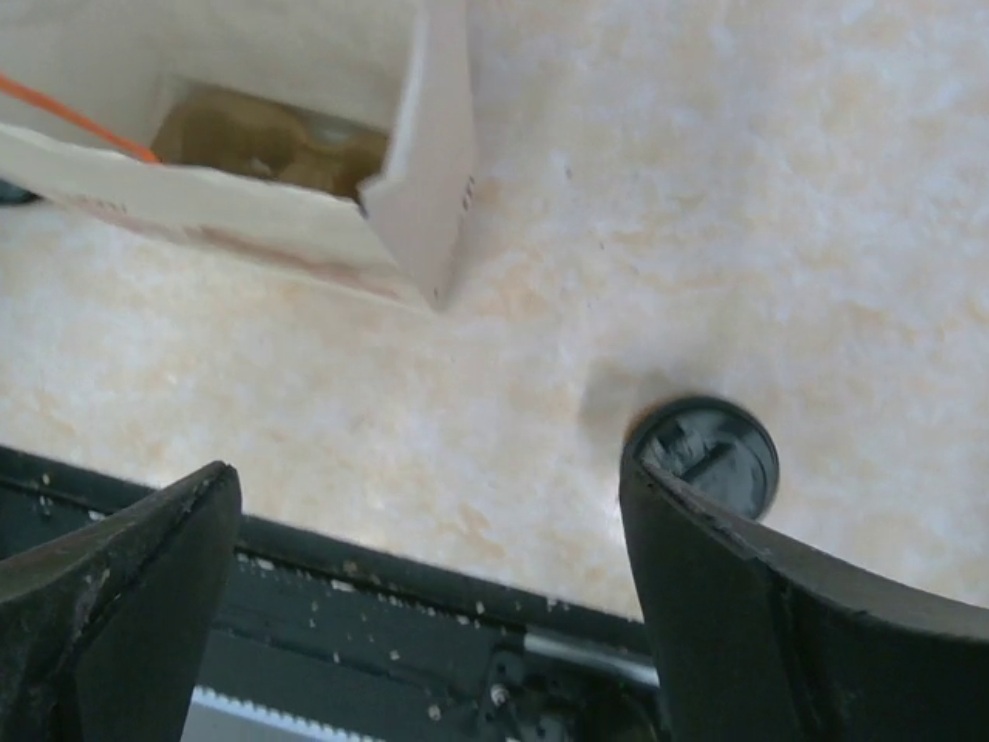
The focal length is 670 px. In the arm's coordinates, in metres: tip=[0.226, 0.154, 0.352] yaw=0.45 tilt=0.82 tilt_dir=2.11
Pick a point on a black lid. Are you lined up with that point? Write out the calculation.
Black lid: pixel (699, 439)
Going straight down, the gripper lands at: (482, 380)
Gap right in the picture ≈ 0.128 m
Gap up in the picture ≈ -0.027 m
Picture right, in the arm's axes = (cos(yaw), sin(yaw)) = (cos(0.45), sin(0.45)) = (0.900, 0.435)
Picture up, in the arm's axes = (-sin(yaw), cos(yaw)) = (-0.435, 0.900)
Move = gap right × picture right + gap up × picture up = 0.128 × (0.900, 0.435) + (-0.027) × (-0.435, 0.900) = (0.127, 0.031) m
Target = tip + move = (0.226, 0.154) + (0.127, 0.031) = (0.353, 0.185) m
Distance to move = √(0.127² + 0.031²) = 0.131 m
Lined up (within 0.02 m)? 0.131 ≥ 0.02, so no
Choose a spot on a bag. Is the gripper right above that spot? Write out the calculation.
Bag: pixel (294, 99)
Going straight down, the gripper lands at: (482, 380)
Gap right in the picture ≈ -0.132 m
Gap up in the picture ≈ 0.198 m
Picture right, in the arm's axes = (cos(yaw), sin(yaw)) = (cos(0.45), sin(0.45)) = (0.900, 0.435)
Picture up, in the arm's axes = (-sin(yaw), cos(yaw)) = (-0.435, 0.900)
Move = gap right × picture right + gap up × picture up = -0.132 × (0.900, 0.435) + 0.198 × (-0.435, 0.900) = (-0.205, 0.121) m
Target = tip + move = (0.226, 0.154) + (-0.205, 0.121) = (0.021, 0.275) m
Distance to move = √((-0.205)² + 0.121²) = 0.238 m
Lined up (within 0.02 m)? 0.238 ≥ 0.02, so no
